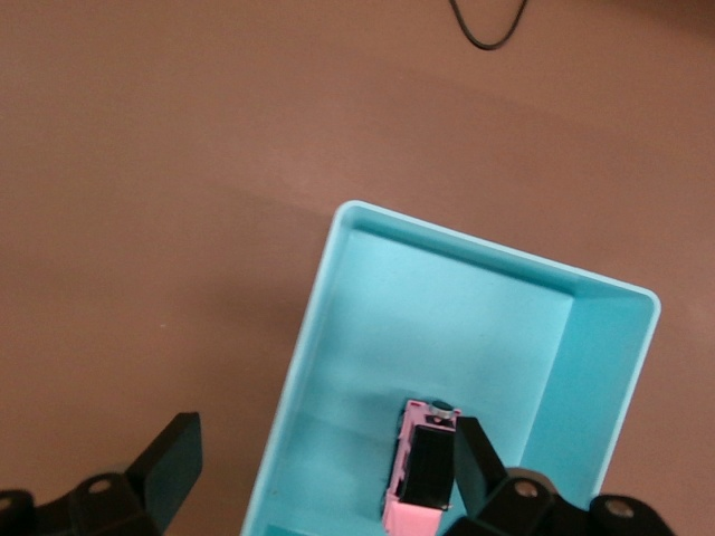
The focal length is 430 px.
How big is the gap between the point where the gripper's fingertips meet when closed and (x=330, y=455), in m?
0.274

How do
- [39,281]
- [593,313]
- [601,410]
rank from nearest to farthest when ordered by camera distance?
[601,410], [593,313], [39,281]

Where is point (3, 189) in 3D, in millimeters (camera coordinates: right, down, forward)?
(-328, -74, 394)

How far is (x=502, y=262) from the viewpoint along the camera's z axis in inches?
14.31

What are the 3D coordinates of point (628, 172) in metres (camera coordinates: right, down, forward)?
(0.253, -0.092, 0.405)

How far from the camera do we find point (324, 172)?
0.400 meters

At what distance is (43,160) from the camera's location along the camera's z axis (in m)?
0.394

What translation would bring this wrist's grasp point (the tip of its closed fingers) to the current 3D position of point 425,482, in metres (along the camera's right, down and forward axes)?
(0.065, 0.118, 0.195)

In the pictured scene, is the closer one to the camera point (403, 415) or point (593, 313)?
point (593, 313)

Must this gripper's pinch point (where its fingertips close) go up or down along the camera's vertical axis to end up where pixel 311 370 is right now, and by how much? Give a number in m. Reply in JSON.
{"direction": "down", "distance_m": 0.034}

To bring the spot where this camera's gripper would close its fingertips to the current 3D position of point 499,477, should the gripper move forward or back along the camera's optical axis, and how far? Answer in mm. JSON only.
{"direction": "back", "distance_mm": 51}

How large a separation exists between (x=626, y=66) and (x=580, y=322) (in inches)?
9.59

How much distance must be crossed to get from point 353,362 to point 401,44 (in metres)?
0.299

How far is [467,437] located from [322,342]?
283 mm

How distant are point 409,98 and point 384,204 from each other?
0.329 ft

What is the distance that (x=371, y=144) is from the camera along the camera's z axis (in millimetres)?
399

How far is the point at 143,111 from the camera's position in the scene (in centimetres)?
39.4

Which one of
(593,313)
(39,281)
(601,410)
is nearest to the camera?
(601,410)

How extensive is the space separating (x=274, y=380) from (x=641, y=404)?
0.355m

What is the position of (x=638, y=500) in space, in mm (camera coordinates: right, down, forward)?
(63, 53, 97)

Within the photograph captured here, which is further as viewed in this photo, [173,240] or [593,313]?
[173,240]

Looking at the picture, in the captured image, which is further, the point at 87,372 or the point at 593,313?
the point at 87,372

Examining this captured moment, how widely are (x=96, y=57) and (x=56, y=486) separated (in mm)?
403

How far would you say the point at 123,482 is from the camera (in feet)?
0.362

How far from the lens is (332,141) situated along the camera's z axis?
0.399 metres

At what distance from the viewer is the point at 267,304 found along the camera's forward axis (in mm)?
404

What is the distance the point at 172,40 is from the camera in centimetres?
39.2
